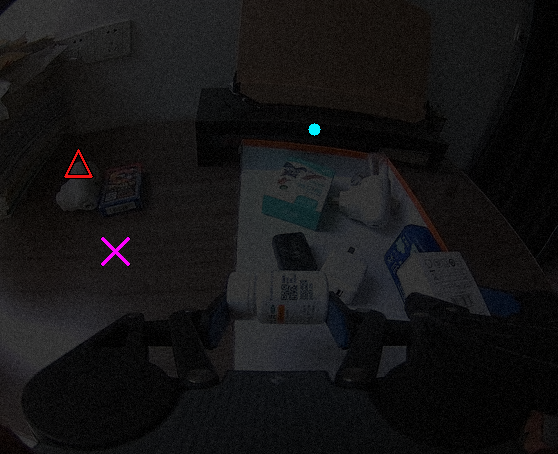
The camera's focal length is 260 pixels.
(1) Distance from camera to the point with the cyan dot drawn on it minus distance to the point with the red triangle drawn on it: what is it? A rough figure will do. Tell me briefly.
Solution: 5 inches more distance.
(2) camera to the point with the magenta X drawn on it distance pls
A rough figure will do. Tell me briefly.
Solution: 10 inches.
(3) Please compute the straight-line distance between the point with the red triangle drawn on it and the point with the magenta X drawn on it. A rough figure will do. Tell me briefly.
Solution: ~5 inches
